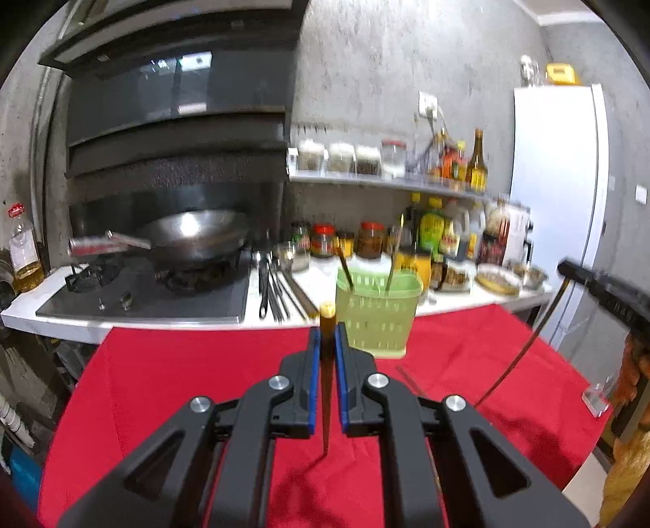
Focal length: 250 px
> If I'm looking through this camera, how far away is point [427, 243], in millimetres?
923 millimetres
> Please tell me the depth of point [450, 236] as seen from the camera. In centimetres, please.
90.3 centimetres
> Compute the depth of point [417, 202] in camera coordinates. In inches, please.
34.8 inches
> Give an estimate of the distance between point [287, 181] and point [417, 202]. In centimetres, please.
48.8 centimetres
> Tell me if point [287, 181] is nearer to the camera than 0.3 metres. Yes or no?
no
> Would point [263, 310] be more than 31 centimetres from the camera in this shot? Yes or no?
yes
